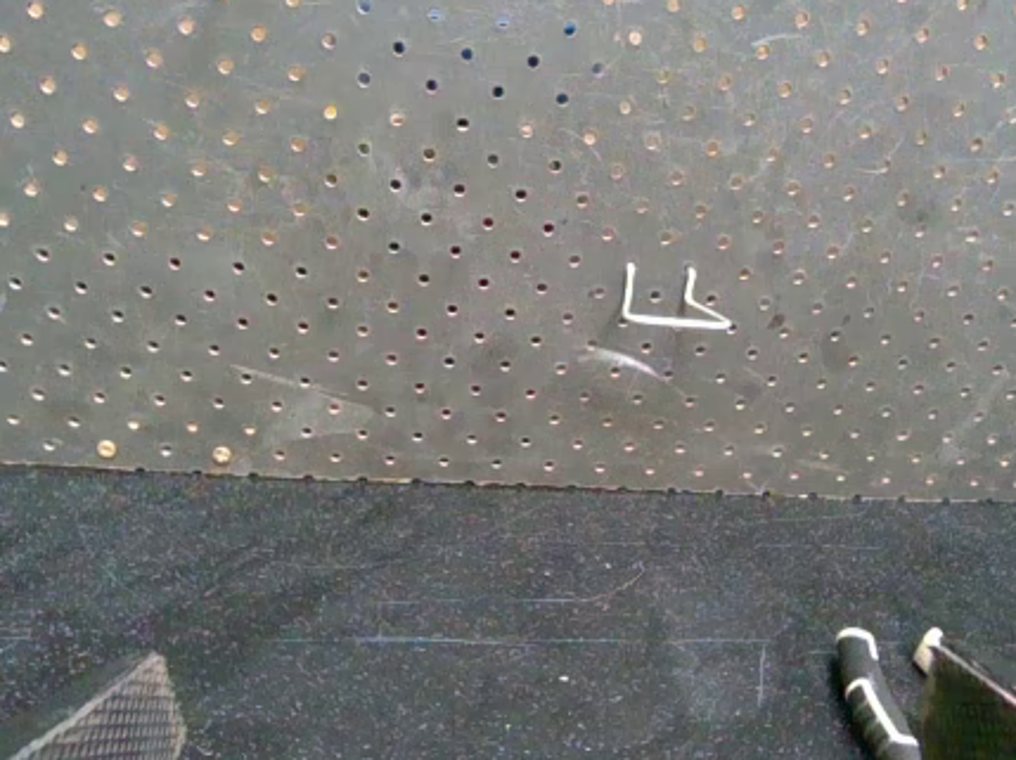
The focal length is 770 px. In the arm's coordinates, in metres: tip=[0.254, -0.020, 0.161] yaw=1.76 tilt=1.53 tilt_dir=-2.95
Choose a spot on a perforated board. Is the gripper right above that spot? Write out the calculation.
Perforated board: at (216, 230)
Where the gripper would land: below the image
Gap right in the image ~ -0.143 m
Gap up in the image ~ 0.236 m
Image right, in the arm's axes = (cos(yaw), sin(yaw)) = (cos(1.76), sin(1.76)) = (-0.188, 0.982)
Image up, in the arm's axes = (-sin(yaw), cos(yaw)) = (-0.982, -0.188)
Move = gap right * image right + gap up * image up = -0.143 * (-0.188, 0.982) + 0.236 * (-0.982, -0.188) = (-0.205, -0.185) m
Goal = tip + move = (0.254, -0.020) + (-0.205, -0.185) = (0.049, -0.205) m
Distance to move = sqrt((-0.205)**2 + (-0.185)**2) = 0.276 m
Lined up (within 0.02 m)? 0.276 >= 0.02, so no
